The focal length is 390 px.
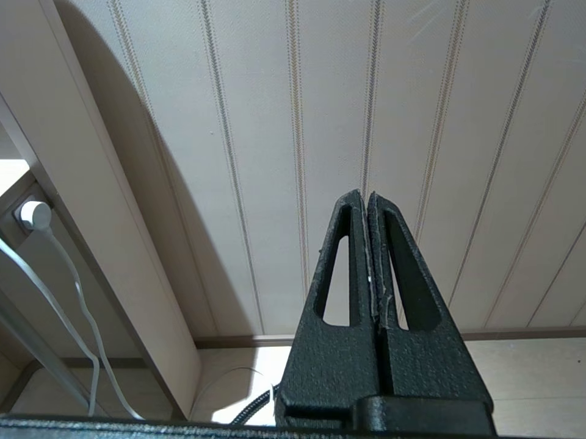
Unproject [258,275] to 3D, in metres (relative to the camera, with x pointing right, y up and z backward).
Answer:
(-0.079, -0.130, -0.942)

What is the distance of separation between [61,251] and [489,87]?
2.118ft

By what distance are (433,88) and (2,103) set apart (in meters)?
0.542

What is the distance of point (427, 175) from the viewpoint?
688 mm

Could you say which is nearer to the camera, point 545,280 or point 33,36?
point 33,36

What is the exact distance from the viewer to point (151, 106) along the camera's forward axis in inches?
26.68

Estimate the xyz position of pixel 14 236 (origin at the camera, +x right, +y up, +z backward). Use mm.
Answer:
(-317, -20, -484)

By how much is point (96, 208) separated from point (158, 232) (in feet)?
0.875

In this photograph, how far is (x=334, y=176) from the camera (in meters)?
0.719

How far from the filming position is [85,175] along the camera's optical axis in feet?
1.987

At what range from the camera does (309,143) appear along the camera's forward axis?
68.1 cm

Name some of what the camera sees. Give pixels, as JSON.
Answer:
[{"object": "cord", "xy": [28, 269]}]

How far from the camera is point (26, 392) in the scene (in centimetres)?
107.6

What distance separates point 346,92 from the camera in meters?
0.610

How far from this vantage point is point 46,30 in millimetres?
537

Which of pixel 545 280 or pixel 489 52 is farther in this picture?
pixel 545 280

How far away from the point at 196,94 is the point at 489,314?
2.639 feet
